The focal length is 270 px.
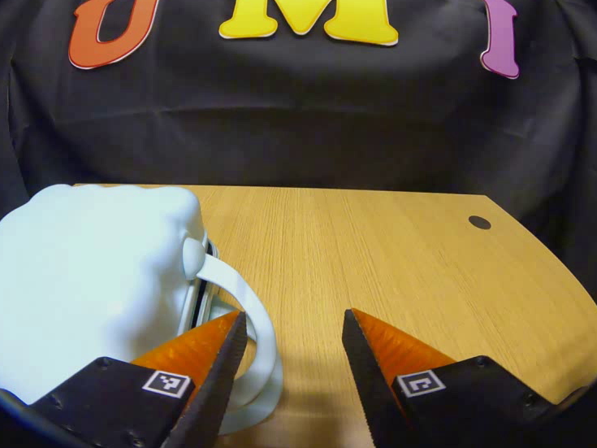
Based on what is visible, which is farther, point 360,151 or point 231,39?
point 360,151

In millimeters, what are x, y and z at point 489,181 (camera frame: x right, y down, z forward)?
(498, -116, 536)

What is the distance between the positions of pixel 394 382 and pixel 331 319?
17.6cm

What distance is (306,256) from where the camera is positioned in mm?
331

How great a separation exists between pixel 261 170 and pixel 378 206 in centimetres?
25.0

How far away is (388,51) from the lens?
0.37 meters

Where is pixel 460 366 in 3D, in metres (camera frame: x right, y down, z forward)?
(0.060, 0.062, 0.070)

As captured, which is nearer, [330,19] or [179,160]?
[330,19]

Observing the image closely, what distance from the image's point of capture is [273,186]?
0.55 metres

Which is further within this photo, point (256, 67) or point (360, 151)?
point (360, 151)

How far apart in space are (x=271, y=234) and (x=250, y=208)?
92 mm

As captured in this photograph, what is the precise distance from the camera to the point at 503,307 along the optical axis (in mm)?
237

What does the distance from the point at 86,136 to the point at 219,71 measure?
0.39m

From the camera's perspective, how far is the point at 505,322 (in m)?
0.22

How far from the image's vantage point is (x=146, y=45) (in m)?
0.34

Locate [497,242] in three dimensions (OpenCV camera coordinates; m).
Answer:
(0.354, 0.044, 0.365)

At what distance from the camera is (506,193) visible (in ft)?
1.82

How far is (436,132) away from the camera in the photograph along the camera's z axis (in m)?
0.47

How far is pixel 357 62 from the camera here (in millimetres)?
384

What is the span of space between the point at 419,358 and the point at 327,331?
0.15 metres

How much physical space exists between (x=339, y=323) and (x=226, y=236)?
0.21 meters
